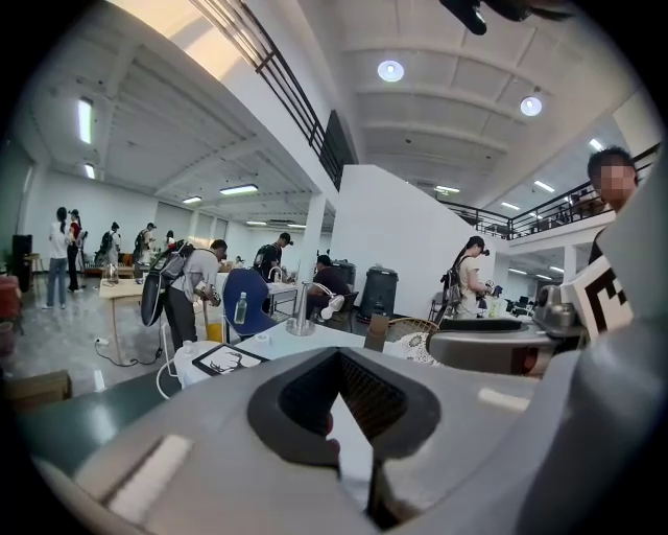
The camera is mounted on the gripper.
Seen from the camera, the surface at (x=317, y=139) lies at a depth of 2.51 m.
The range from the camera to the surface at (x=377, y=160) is 5.57 m.
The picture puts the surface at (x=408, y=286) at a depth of 3.13 m.
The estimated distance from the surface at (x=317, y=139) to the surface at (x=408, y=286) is 3.47 m.
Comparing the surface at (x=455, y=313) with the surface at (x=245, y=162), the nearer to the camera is the surface at (x=455, y=313).
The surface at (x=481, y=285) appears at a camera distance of 1.23 m.
